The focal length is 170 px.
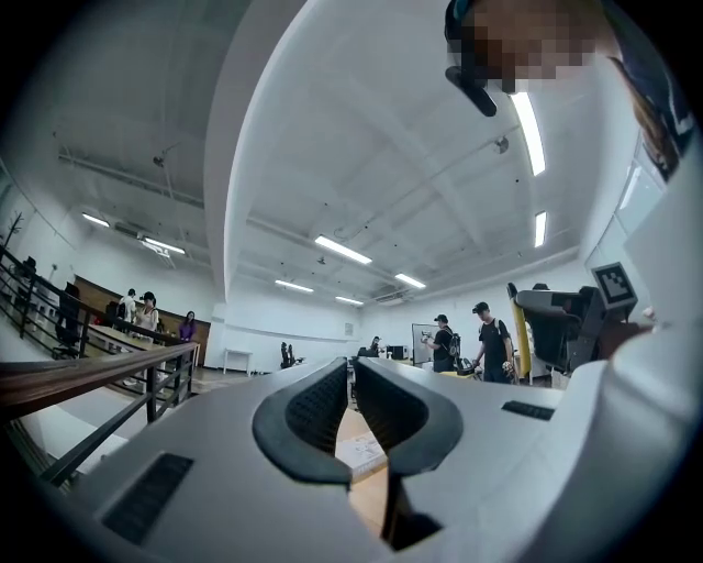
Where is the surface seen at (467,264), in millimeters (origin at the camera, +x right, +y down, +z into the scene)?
(3660, -480, 4610)

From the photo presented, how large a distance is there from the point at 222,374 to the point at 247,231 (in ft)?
13.698

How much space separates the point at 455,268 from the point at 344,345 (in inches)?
210.88

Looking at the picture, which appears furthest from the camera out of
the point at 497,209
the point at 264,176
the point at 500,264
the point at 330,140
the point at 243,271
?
the point at 243,271

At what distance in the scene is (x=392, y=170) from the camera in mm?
2460

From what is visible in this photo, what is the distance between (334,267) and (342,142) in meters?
3.694

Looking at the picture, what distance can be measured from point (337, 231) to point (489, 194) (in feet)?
11.315

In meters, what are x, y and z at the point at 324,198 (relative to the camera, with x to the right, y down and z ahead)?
(-0.512, -1.557, 2.972)

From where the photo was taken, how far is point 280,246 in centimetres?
426.1

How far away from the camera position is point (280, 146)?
6.620ft

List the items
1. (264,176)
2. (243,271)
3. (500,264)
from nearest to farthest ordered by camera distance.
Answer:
1. (264,176)
2. (500,264)
3. (243,271)

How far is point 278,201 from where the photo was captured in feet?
9.858

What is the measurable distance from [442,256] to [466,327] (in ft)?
7.633

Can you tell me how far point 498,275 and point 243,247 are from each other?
745.2cm

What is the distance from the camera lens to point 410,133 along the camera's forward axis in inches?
72.75

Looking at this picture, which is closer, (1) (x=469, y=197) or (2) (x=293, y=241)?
(1) (x=469, y=197)

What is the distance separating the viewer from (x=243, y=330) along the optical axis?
4.957 m

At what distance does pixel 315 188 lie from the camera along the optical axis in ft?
9.108

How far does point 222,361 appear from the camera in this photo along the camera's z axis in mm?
4263

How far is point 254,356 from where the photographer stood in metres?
4.966

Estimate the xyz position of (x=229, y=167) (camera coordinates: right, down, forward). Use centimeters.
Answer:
(-81.2, -74.5, 82.9)

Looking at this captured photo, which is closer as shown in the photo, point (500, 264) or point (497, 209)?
point (497, 209)

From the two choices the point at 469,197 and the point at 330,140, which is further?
the point at 469,197
